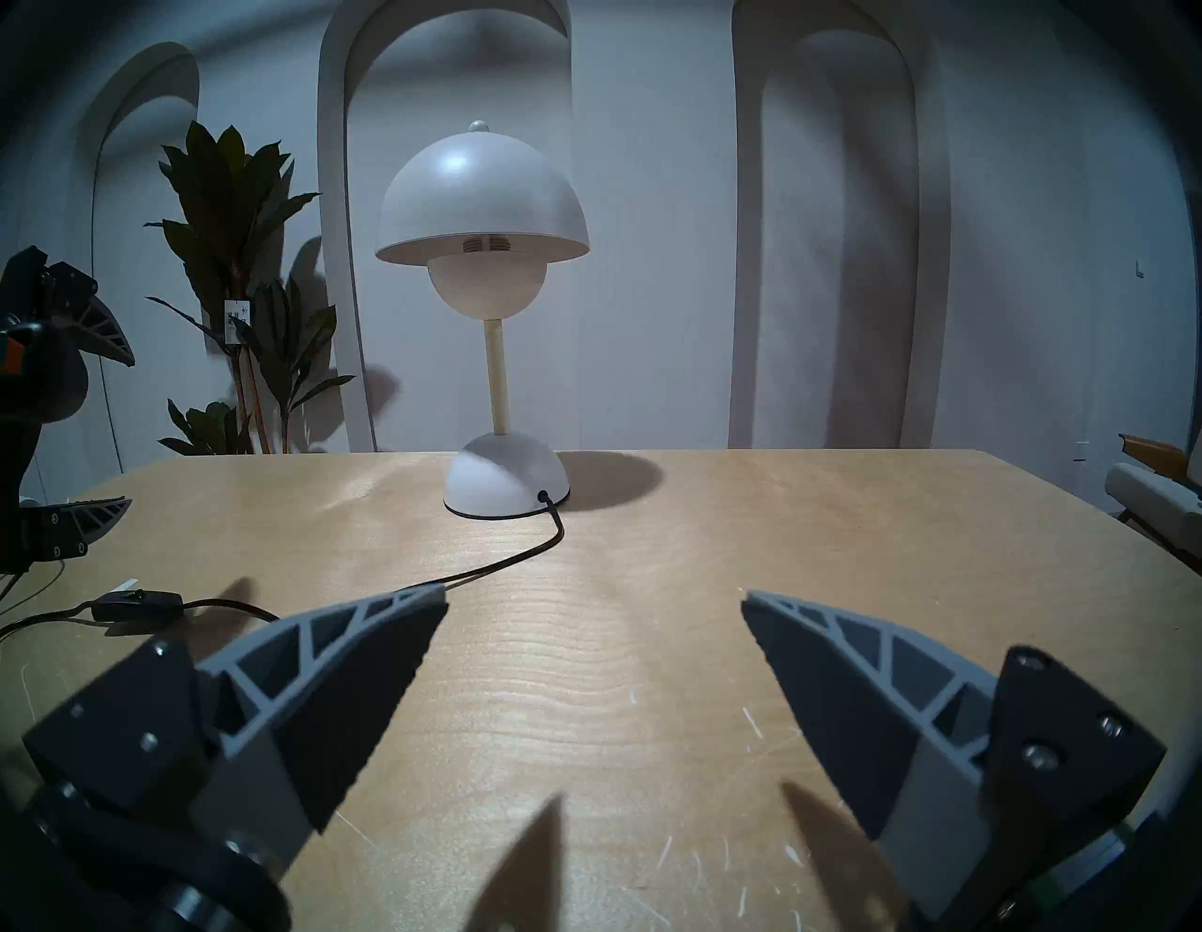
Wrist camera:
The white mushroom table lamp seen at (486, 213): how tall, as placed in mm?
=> 285
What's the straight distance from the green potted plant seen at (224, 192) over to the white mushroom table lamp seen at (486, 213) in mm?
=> 1315
